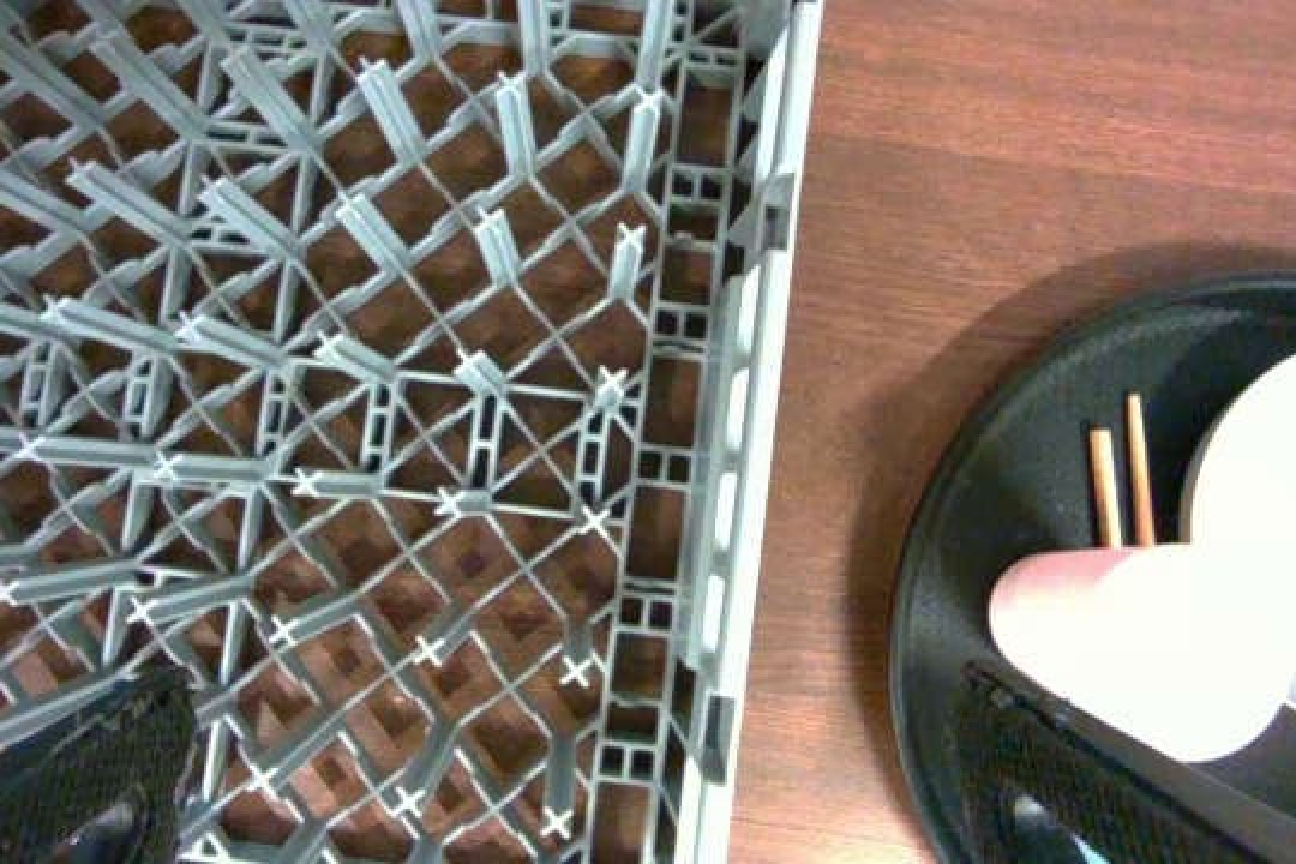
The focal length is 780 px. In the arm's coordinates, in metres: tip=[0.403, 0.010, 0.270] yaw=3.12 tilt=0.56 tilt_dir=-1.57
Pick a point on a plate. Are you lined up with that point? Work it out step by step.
Plate: at (1186, 344)
Where the gripper would land: (583, 564)
Gap right in the image ≈ 0.292 m
Gap up in the image ≈ 0.107 m
Image right, in the arm's axes = (cos(yaw), sin(yaw)) = (cos(3.12), sin(3.12)) = (-1.000, 0.022)
Image up, in the arm's axes = (-sin(yaw), cos(yaw)) = (-0.022, -1.000)
Move = gap right * image right + gap up * image up = 0.292 * (-1.000, 0.022) + 0.107 * (-0.022, -1.000) = (-0.294, -0.101) m
Target = tip + move = (0.403, 0.010) + (-0.294, -0.101) = (0.109, -0.091) m
Distance to move = sqrt((-0.294)^2 + (-0.101)^2) = 0.311 m
Lined up (within 0.02 m)? 0.311 >= 0.02, so no
